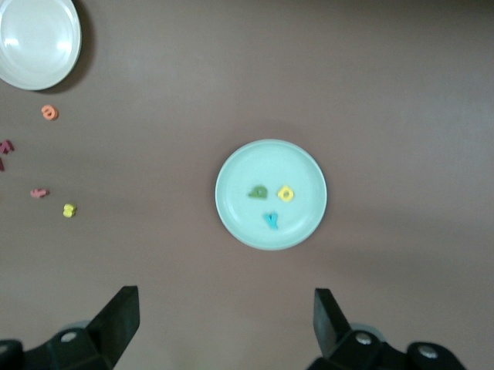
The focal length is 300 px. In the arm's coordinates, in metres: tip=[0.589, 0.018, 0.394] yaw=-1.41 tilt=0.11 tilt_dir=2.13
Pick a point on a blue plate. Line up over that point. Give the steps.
Blue plate: pixel (272, 193)
Going straight down, the gripper lands at: (263, 184)
Gap right in the image ≈ 0.016 m
Gap up in the image ≈ -0.016 m
Image right, in the arm's axes = (cos(yaw), sin(yaw)) = (cos(-1.41), sin(-1.41)) = (0.160, -0.987)
Image up, in the arm's axes = (-sin(yaw), cos(yaw)) = (0.987, 0.160)
Move = gap right · image right + gap up · image up = 0.016 · (0.160, -0.987) + (-0.016) · (0.987, 0.160) = (-0.013, -0.018) m
Target = tip + move = (0.589, 0.018) + (-0.013, -0.018) = (0.576, 0.000) m
Distance to move = √((-0.013)² + (-0.018)²) = 0.022 m
Lined up to begin with (within 0.02 m)? 0.022 ≥ 0.02, so no
